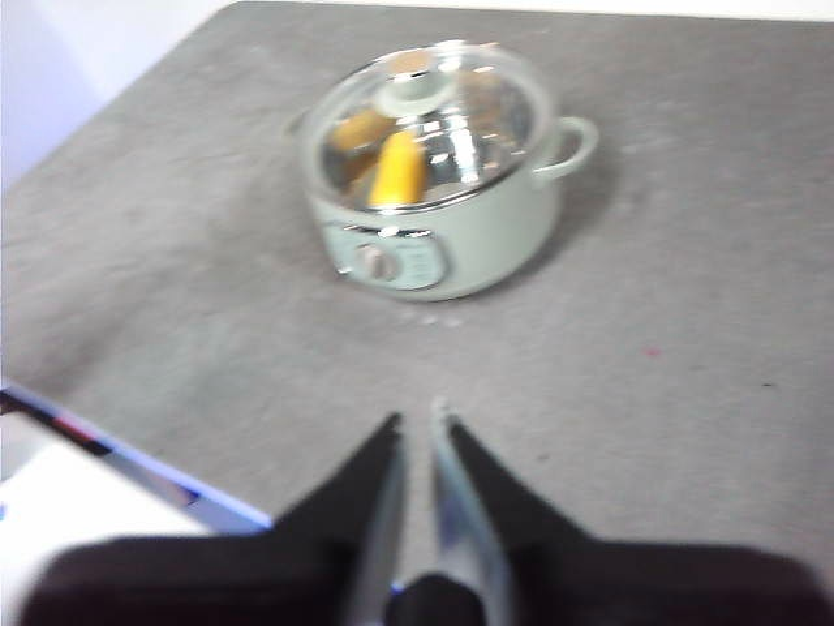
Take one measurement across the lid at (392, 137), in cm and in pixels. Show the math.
Actual size ≈ 22.9 cm
Edges: (303, 168), (541, 86)
Size in the image = √((541 - 303)² + (168 - 86)²) = 252 px
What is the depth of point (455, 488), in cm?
9.6
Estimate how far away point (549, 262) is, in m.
0.58
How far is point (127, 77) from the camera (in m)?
1.05
